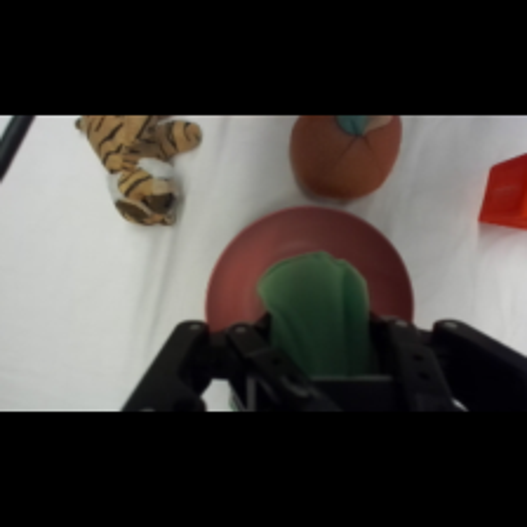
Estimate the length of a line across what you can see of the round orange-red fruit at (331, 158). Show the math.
True size ≈ 8.7 cm
Edges: (290, 158), (396, 158)
Size in the image = 396 - 290 = 106 px
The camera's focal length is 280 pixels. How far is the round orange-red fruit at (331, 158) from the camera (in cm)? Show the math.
Distance = focal length × true size / size in the image = 280 × 8.7 / 106 = 23.0 cm
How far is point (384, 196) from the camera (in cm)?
29.3
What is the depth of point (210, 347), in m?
0.111
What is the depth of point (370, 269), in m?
0.258
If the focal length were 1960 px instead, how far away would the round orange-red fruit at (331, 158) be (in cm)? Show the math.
Distance = focal length × true size / size in the image = 1960 × 8.7 / 106 = 160.9 cm
